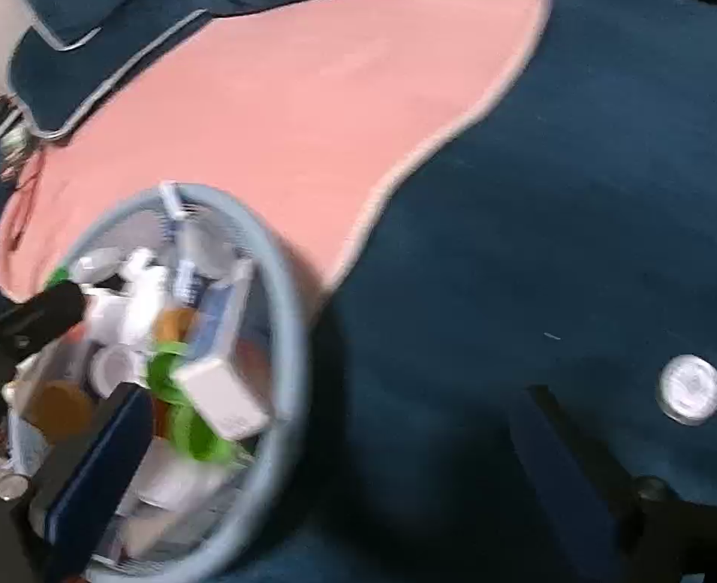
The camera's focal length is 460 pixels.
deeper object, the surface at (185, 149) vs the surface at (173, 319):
The surface at (185, 149)
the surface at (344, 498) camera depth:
21.3 cm
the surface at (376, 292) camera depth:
25.4 cm
